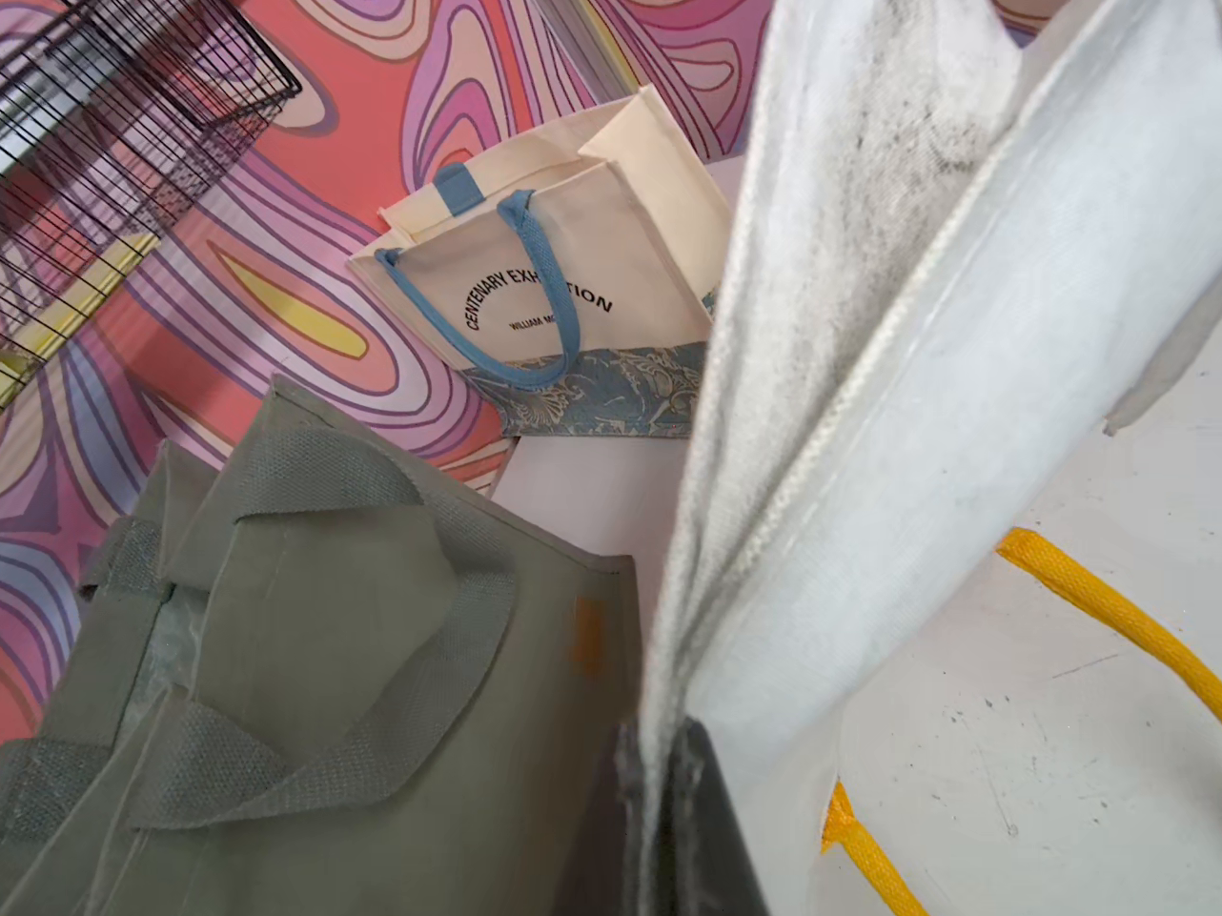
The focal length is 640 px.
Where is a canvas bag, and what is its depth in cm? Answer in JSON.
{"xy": [546, 264], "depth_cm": 45.4}
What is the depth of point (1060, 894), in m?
0.294
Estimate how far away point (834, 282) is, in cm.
9.8
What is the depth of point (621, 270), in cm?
46.6
